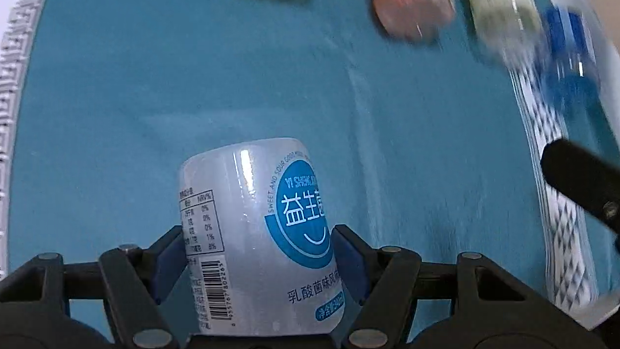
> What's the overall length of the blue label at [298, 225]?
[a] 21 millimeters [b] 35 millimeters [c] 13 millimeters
b
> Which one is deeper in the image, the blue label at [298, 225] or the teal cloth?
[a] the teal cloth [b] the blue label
a
